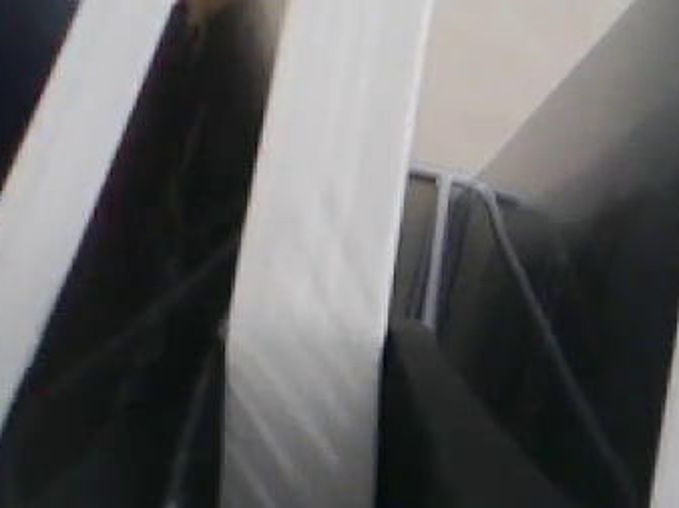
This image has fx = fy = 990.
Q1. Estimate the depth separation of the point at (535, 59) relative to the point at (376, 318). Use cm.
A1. 23.6 cm

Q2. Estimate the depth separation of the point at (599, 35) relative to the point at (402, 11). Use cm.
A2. 22.7 cm

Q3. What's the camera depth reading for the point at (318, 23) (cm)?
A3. 11.0 cm

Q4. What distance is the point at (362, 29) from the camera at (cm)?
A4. 11.0 cm

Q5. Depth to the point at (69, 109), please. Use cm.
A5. 10.9 cm

